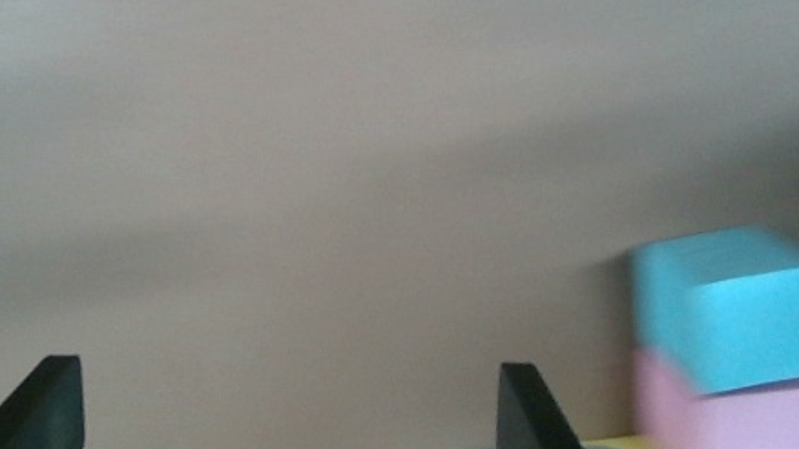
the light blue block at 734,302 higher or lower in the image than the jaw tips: Higher
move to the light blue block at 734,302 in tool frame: Right 20.2 cm, down 3.5 cm, forward 17.2 cm
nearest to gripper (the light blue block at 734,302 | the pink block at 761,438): The light blue block
